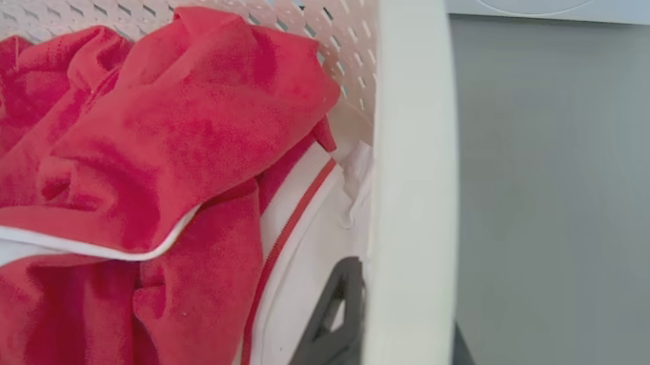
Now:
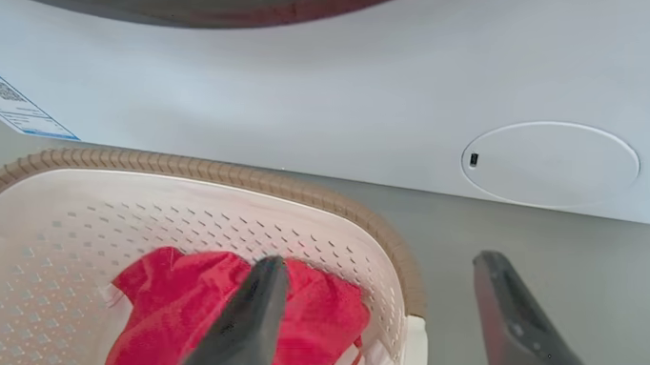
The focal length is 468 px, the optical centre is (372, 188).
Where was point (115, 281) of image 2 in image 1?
out of view
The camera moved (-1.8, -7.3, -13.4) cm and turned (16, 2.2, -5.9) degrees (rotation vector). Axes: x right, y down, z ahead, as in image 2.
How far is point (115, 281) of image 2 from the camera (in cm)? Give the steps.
In image 1: out of view, so can't triangulate
Estimated depth ~ 37.3 cm
